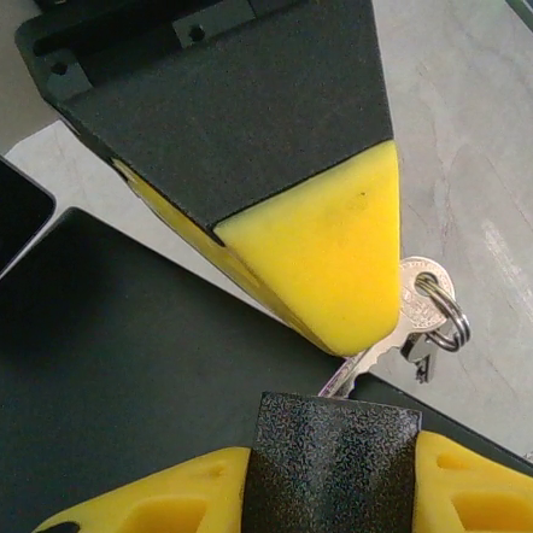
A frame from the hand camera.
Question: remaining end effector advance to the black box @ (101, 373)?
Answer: Roughly 2.7 centimeters ahead of the tips.

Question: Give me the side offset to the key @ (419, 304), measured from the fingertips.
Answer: From here, 2.0 centimeters to the right.

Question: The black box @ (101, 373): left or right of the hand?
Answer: Left, judging by the image.

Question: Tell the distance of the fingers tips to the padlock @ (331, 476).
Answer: About 0.8 centimeters straight-line.

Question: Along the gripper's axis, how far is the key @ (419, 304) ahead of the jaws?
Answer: 2.3 centimeters in the pointing direction.

